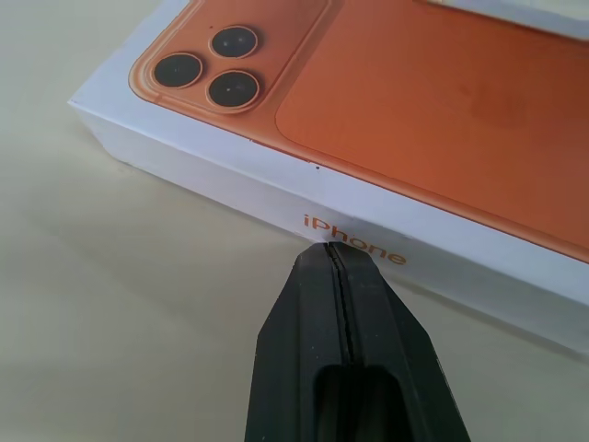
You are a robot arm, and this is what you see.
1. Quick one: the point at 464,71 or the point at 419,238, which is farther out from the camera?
the point at 464,71
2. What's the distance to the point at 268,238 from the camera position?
108 millimetres
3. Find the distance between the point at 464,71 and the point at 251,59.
61 millimetres
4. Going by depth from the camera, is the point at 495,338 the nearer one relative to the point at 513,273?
no
